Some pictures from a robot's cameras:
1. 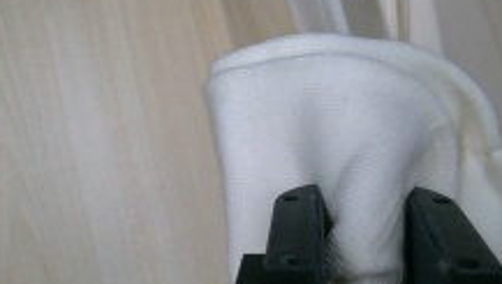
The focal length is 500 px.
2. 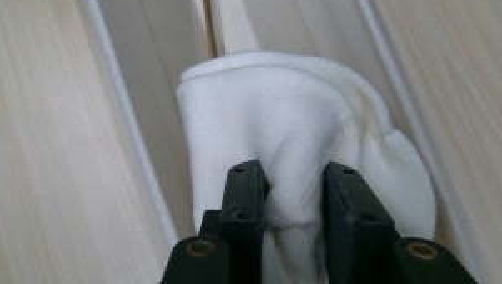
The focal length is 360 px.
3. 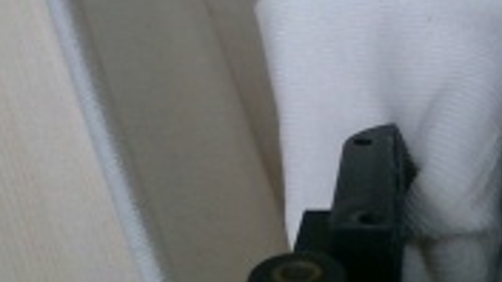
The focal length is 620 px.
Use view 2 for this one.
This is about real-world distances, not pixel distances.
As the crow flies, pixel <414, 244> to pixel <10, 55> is 28.6 cm.
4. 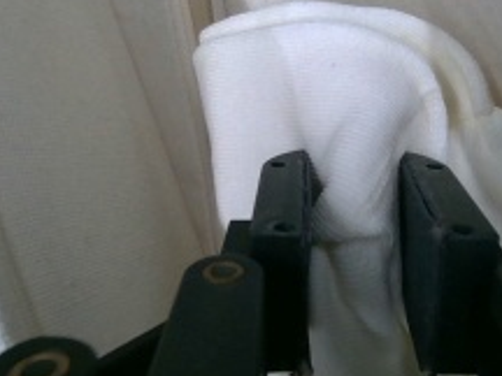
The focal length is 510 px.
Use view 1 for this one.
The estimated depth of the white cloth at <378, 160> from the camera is 9.4 cm.
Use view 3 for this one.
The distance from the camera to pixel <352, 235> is 7.1 cm.
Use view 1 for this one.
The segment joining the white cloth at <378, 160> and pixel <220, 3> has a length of 22.1 cm.
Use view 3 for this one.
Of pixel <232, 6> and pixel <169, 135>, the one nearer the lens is pixel <169, 135>.
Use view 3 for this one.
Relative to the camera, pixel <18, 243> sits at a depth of 24.1 cm.
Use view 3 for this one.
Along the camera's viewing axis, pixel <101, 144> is 11.8 cm out.
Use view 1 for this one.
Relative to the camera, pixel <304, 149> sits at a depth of 10.4 cm.
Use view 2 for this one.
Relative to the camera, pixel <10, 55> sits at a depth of 25.7 cm.
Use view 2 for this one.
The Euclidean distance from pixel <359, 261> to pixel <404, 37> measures 21.1 cm.
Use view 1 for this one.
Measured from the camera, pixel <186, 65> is 28.9 cm away.
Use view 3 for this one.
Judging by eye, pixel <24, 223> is 24.1 cm from the camera.
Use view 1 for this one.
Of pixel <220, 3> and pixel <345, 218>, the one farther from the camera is pixel <220, 3>.
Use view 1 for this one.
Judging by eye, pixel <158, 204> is 27.1 cm from the camera.
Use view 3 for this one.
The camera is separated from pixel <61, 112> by 24.0 cm.
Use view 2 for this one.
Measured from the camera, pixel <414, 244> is 6.8 cm away.
